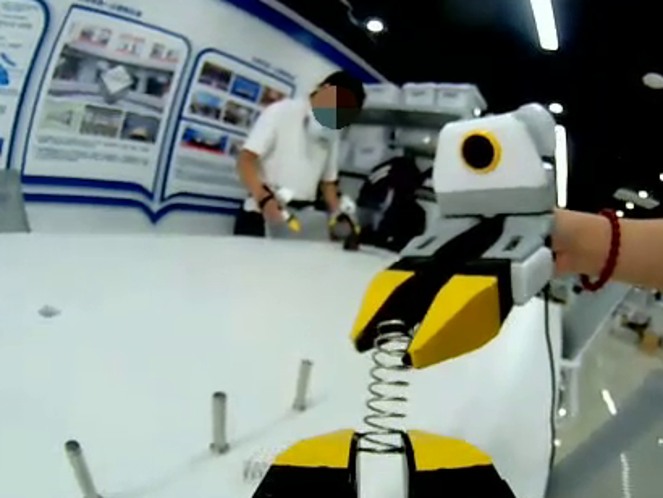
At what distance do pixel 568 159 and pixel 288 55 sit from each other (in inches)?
180.02

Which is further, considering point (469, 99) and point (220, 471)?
point (469, 99)

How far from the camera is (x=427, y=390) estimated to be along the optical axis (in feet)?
1.373

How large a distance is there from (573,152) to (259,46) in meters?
4.655

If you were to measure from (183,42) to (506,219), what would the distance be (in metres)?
2.449

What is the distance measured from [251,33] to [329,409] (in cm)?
270.7

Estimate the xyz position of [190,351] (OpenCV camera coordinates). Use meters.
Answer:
(-0.185, 0.128, 0.402)

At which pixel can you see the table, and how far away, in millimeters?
[193,311], 531 millimeters

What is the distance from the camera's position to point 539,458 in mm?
275

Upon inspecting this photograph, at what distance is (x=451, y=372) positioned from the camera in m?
0.485

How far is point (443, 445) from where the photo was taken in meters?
0.084

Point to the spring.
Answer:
(385, 393)

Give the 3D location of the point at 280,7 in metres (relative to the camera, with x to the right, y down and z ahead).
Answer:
(-0.481, -1.994, 2.305)

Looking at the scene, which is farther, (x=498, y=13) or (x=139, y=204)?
(x=498, y=13)

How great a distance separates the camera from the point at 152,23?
1.637 metres

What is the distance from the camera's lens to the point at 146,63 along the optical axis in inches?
68.03

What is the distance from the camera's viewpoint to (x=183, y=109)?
80.99 inches

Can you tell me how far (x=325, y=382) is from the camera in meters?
0.403

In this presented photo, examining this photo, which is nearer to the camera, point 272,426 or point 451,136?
point 451,136
